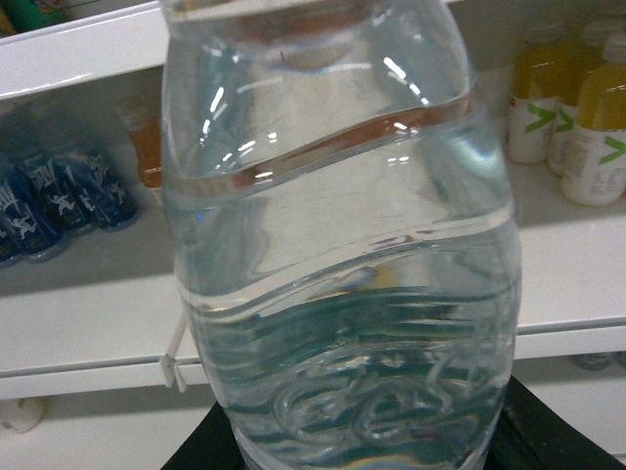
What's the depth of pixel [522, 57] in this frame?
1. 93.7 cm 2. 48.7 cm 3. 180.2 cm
2. 48.7 cm
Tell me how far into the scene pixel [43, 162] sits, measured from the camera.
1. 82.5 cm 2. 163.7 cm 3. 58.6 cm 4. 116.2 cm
3. 58.6 cm
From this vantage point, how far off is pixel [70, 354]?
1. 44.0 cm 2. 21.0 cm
1. 44.0 cm
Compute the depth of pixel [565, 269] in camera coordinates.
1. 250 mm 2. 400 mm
2. 400 mm
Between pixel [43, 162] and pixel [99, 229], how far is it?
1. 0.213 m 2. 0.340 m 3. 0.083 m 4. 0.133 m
4. 0.133 m
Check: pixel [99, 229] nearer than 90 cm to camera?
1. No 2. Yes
2. Yes
